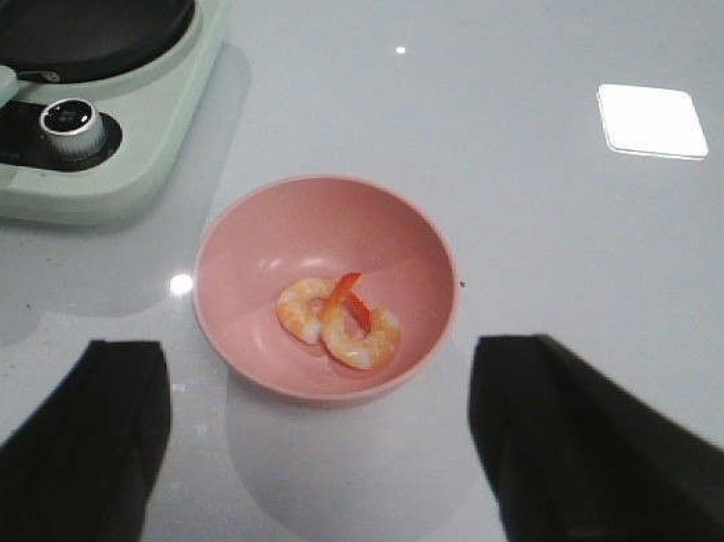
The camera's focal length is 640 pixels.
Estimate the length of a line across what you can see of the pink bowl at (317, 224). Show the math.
Physical size ≈ 13.1 cm
Edge pixels: (194, 288), (458, 288)
Apparent size = 458 - 194 = 264 px
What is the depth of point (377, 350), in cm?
34.4
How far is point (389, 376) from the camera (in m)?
0.33
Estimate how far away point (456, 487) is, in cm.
31.5
